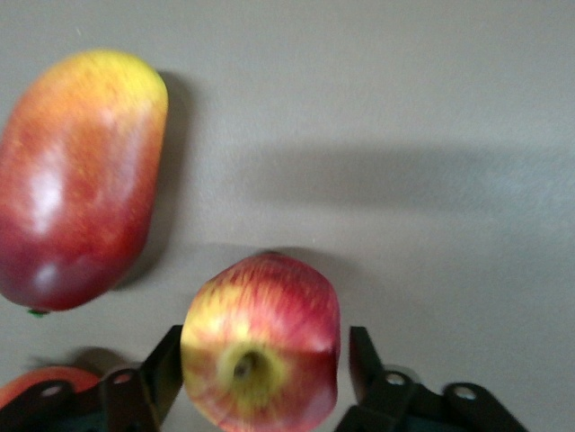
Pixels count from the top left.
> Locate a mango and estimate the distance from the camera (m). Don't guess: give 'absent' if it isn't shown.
<76, 180>, 0.133 metres
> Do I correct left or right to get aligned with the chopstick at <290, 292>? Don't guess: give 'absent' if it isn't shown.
absent
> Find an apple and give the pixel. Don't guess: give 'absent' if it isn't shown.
<261, 315>
